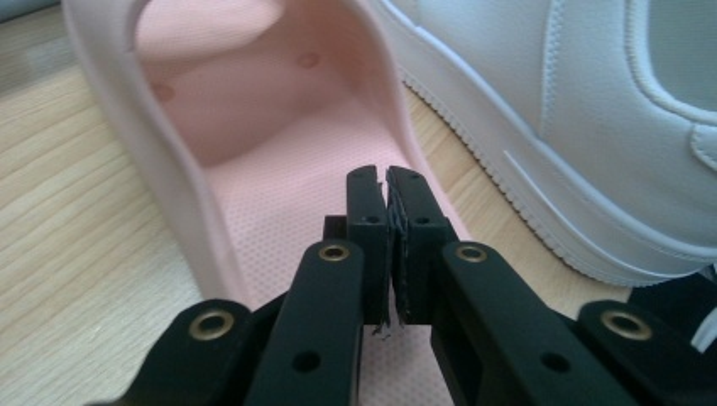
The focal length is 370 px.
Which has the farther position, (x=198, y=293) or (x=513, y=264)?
(x=513, y=264)

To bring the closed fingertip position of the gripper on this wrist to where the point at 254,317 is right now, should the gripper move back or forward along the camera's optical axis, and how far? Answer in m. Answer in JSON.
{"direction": "back", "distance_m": 0.045}

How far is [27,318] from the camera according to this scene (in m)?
0.12

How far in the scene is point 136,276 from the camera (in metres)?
0.13

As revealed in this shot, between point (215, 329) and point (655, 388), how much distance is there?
0.06 m

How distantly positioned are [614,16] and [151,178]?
6.67 inches

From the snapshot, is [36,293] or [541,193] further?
[541,193]

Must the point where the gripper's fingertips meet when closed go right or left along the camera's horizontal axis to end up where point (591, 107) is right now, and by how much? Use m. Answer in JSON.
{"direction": "right", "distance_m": 0.075}

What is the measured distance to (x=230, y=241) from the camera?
0.406 feet

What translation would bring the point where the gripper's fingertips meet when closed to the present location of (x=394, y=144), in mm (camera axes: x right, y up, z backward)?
(11, 21, -54)

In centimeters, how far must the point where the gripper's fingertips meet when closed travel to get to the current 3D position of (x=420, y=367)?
5.6

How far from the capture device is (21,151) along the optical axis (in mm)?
146

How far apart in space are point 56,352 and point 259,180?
0.09 metres

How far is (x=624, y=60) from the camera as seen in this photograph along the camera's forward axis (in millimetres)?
114

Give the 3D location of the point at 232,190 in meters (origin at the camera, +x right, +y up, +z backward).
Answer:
(-0.051, 0.005, -0.147)

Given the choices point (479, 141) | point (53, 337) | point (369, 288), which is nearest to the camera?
point (369, 288)

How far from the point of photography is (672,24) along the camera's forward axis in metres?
0.11

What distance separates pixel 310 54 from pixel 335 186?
2.67 inches

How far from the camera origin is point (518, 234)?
0.17 meters

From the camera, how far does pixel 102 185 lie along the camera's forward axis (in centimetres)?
14.5

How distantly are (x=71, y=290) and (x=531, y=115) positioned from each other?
18.0 centimetres

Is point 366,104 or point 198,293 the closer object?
point 198,293

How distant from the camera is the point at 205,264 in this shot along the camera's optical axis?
0.12 m

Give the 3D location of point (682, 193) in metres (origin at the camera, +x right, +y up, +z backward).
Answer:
(0.102, 0.003, -0.114)

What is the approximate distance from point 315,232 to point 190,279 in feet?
0.16

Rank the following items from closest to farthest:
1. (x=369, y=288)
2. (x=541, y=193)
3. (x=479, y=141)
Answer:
(x=369, y=288) → (x=541, y=193) → (x=479, y=141)

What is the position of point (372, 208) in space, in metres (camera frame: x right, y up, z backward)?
(0.003, -0.001, -0.086)
